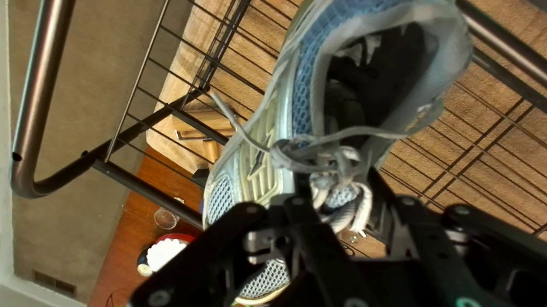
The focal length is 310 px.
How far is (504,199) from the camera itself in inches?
22.81

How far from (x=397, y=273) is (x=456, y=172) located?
1.852ft

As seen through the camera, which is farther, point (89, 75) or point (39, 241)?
point (39, 241)

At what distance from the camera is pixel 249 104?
0.586 m

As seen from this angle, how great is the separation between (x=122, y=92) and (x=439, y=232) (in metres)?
1.621

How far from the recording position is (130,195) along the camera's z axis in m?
0.739

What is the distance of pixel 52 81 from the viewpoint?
0.186m

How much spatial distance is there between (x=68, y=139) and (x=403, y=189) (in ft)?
5.589

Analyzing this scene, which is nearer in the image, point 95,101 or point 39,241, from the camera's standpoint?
point 95,101

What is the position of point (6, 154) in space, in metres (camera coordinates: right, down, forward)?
(-1.486, 0.001, 1.734)

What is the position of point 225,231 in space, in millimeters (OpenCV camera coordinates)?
(-17, 26, 105)

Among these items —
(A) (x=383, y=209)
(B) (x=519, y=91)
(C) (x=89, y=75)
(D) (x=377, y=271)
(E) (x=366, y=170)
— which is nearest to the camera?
(D) (x=377, y=271)

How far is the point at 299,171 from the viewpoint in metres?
0.146

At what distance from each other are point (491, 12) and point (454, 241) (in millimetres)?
503

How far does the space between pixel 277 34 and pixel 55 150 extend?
1.687 meters

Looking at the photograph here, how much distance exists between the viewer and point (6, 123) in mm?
1639

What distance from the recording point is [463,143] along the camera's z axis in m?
0.548

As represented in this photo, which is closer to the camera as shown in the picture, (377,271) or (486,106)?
(377,271)

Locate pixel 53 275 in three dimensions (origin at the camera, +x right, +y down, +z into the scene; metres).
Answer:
(-1.556, 0.849, 2.197)

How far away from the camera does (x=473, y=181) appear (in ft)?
1.884

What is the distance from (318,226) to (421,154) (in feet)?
1.746

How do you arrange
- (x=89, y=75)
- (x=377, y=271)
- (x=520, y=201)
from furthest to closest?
(x=89, y=75), (x=520, y=201), (x=377, y=271)

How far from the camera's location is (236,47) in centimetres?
54.6
